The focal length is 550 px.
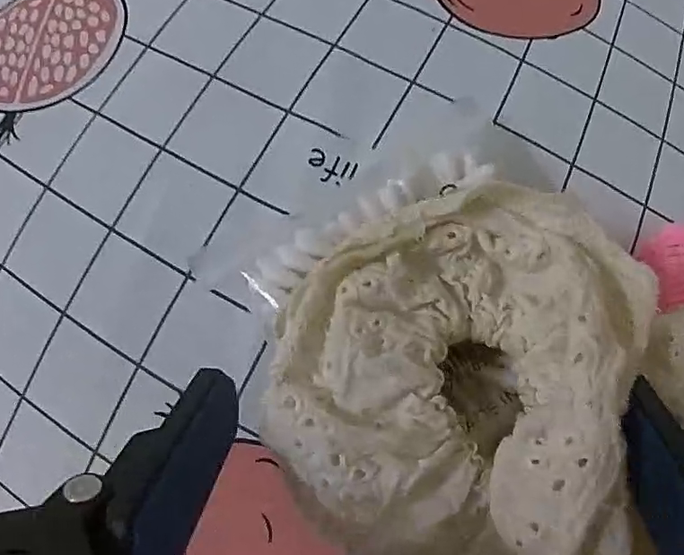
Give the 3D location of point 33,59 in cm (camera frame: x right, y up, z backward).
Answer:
(-11.5, 7.4, -16.6)

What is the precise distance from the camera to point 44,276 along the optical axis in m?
0.15

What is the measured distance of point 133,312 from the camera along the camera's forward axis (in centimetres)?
14.9

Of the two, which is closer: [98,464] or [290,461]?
[290,461]

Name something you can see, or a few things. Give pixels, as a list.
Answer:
- wrapped white comb [346, 215]
- cream lace scrunchie [454, 395]

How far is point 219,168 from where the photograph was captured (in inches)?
6.25

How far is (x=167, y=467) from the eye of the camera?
8.4 centimetres

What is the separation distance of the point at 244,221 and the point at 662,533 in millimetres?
129

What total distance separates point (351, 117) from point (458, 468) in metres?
0.11

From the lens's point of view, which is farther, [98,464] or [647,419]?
[98,464]

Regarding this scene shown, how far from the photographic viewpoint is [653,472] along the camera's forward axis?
0.271ft

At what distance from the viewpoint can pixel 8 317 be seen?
0.483 ft

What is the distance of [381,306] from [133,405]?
0.08 m

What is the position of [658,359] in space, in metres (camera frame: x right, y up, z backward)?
(0.068, -0.019, -0.105)

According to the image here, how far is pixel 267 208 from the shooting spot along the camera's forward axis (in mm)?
156

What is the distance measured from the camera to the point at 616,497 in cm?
8.7

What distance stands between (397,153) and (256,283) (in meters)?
0.06

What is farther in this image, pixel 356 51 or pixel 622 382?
pixel 356 51
